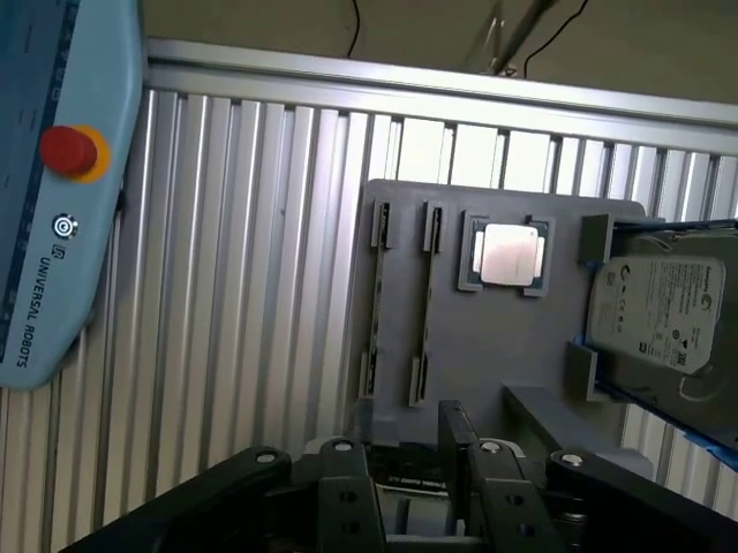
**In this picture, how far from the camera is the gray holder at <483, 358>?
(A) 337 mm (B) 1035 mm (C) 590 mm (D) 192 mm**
(A)

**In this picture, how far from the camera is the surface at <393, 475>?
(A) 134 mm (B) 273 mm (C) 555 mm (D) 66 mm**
(B)

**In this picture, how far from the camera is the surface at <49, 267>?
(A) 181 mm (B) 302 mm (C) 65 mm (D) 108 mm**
(B)

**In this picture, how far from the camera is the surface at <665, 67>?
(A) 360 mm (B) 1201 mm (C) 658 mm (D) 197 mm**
(B)

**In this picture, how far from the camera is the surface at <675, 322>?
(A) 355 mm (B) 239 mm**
(B)

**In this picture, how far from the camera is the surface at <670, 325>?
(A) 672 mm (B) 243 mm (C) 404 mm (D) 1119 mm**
(B)

